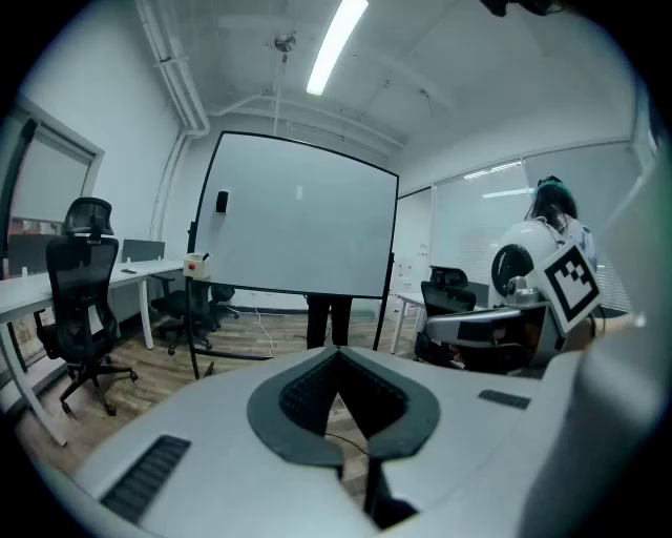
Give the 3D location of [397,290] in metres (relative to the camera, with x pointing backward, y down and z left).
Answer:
(-2.758, 0.397, -1.128)

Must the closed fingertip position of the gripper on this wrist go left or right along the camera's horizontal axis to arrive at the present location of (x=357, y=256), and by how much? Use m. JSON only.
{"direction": "right", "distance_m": 0.131}

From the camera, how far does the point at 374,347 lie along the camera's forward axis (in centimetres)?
109.2

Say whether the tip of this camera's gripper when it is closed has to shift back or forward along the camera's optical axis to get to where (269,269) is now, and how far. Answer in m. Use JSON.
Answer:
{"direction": "forward", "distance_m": 0.717}

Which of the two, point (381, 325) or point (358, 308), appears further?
point (358, 308)

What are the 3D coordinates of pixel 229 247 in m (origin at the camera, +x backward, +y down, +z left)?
(-0.747, -0.113, 0.561)

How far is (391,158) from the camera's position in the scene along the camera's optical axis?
2.92 meters

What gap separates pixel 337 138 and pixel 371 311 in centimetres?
345.7

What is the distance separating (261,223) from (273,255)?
0.613ft

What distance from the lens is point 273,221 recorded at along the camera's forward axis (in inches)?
31.70

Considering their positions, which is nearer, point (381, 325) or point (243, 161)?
point (243, 161)

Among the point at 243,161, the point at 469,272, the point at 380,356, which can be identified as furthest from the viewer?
the point at 469,272

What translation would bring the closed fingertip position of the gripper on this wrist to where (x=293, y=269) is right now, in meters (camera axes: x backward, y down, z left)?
(-0.758, -0.049, 0.242)

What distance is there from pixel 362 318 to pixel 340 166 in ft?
8.65

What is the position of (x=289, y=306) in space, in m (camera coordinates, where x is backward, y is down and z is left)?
(-2.640, 0.649, 0.795)

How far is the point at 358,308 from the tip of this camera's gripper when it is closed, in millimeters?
2929

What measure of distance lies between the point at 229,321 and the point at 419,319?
114.33 inches

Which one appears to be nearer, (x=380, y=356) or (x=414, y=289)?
(x=380, y=356)

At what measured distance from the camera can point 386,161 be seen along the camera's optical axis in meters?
3.00

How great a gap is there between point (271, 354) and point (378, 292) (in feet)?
4.32

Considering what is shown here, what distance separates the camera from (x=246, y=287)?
0.80m

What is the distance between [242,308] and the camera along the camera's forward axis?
2368 millimetres

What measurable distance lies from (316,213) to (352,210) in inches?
8.87

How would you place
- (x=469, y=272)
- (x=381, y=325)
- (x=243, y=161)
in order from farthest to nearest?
(x=469, y=272) → (x=381, y=325) → (x=243, y=161)

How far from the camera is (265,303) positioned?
2502 mm

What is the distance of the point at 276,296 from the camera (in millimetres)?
2555

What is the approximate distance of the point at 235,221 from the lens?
2.437 feet
